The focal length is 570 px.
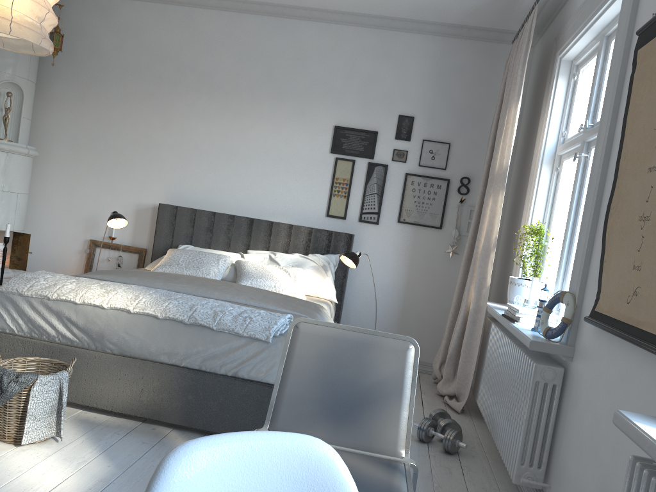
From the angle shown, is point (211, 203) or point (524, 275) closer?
point (524, 275)

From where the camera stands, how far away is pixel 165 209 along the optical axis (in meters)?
4.81

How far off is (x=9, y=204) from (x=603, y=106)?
4356mm

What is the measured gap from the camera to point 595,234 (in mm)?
2396

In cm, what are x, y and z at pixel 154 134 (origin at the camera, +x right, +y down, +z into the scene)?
(-152, -107, 497)

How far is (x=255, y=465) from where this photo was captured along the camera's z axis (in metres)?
0.73

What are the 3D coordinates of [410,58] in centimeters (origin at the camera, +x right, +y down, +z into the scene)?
(68, -162, 466)

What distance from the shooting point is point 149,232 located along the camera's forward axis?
500 cm

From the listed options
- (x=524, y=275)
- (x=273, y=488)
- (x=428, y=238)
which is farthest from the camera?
(x=428, y=238)

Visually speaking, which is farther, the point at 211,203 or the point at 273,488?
the point at 211,203

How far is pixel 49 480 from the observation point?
211cm

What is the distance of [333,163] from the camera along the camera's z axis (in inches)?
188

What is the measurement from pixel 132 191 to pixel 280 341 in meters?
2.92

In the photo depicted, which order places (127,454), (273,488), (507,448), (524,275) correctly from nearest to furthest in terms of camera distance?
1. (273,488)
2. (127,454)
3. (507,448)
4. (524,275)

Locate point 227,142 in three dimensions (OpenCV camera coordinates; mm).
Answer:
(-862, -979, 4884)

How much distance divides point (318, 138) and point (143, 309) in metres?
2.52

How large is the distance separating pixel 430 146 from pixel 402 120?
0.32 metres

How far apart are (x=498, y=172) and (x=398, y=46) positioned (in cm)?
163

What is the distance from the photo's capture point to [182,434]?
272 centimetres

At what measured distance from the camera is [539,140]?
3.69m

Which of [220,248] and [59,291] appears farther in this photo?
[220,248]

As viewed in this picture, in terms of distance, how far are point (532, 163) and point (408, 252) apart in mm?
1319

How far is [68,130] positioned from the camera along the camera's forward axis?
16.6ft
